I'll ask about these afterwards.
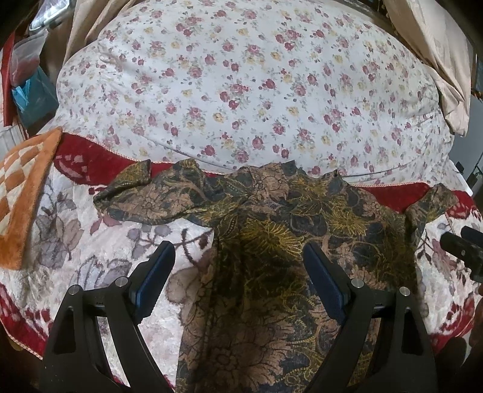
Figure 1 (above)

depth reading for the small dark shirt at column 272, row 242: 266 mm.
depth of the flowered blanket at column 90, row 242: 244 mm.
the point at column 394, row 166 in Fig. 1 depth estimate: 411 mm.
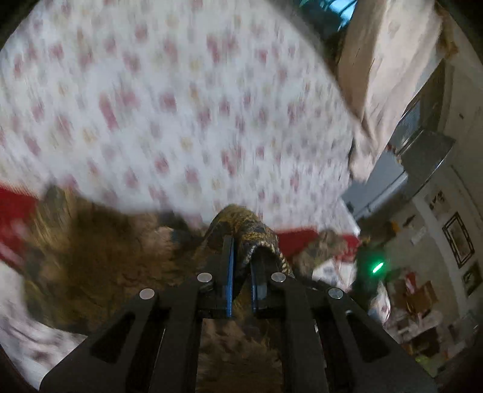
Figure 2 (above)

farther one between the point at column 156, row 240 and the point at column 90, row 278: The point at column 156, row 240.
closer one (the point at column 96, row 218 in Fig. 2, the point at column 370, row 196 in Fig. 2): The point at column 96, row 218 in Fig. 2.
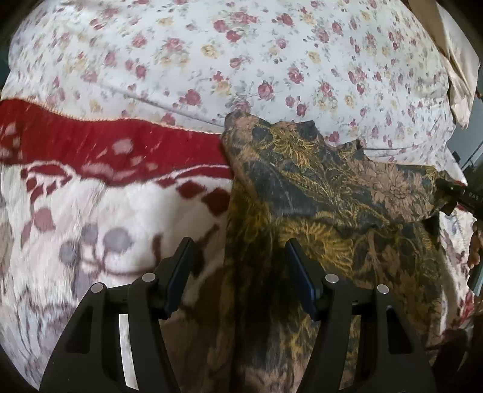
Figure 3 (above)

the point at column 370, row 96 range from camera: 272 mm.
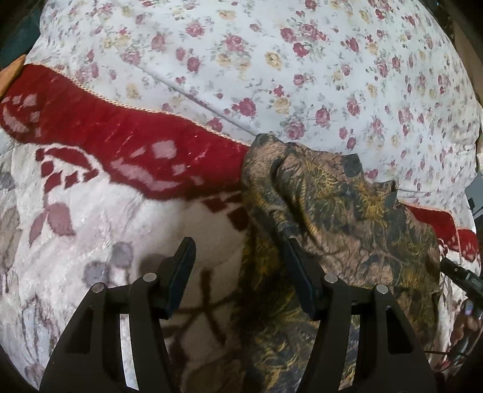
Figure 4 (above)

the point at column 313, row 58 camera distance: 191 mm.
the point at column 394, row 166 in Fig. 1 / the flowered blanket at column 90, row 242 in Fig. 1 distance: 772 mm.
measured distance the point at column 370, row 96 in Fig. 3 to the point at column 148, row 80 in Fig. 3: 414 mm.
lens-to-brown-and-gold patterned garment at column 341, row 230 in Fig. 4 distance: 158 mm.
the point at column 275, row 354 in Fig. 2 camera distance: 229 mm.
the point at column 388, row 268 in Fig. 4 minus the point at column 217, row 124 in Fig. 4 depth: -97 mm.
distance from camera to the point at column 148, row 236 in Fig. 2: 270 mm.
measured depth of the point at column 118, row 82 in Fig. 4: 195 mm.
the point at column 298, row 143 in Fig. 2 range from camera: 517 mm.
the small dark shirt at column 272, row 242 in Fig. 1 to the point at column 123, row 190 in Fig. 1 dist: 300 mm.
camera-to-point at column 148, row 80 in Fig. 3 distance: 211 mm.
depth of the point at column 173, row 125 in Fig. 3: 261 mm.
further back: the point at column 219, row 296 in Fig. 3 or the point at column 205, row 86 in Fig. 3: The point at column 205, row 86 in Fig. 3.
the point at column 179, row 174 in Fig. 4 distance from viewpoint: 182 mm.
